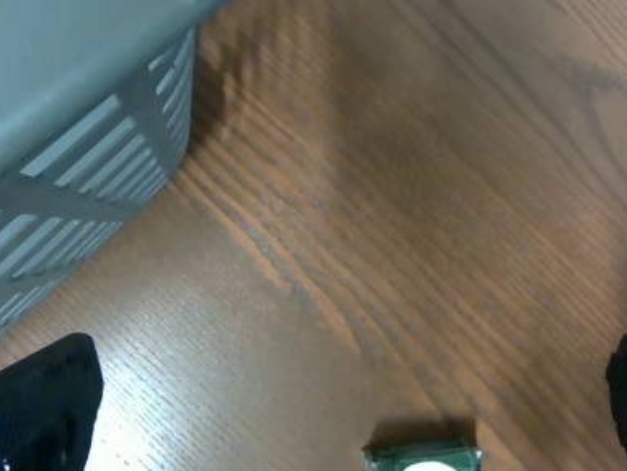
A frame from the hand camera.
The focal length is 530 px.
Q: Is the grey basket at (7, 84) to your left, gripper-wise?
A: Yes.
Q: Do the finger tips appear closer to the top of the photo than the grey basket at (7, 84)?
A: No.
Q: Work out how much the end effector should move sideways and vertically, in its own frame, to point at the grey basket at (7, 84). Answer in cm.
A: 5.1cm left, 5.0cm up.
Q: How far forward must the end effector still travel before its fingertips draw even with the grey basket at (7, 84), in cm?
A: 0.7cm.
